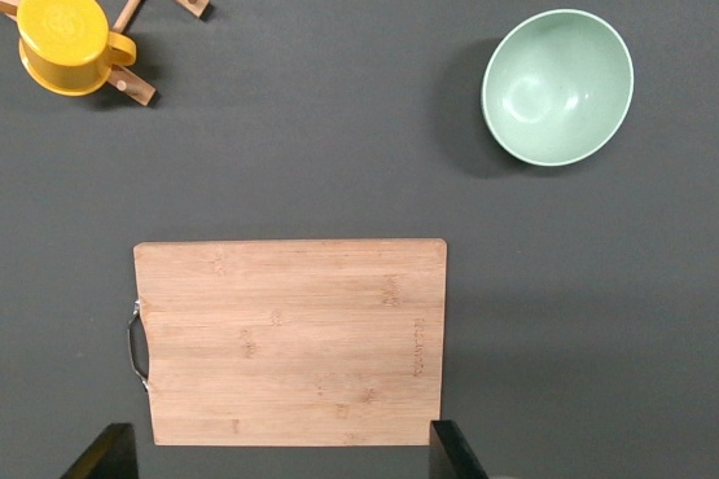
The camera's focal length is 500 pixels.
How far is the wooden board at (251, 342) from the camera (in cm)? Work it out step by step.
Real span: about 32.6 cm
Opposite edges: (148, 342), (442, 342)
Apparent span = 442 - 148 = 294 px
Depth = focal length * real span / apparent span = 500 * 32.6 / 294 = 55.4 cm
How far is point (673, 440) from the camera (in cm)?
58.3
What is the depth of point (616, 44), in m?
0.446
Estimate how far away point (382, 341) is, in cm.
55.2
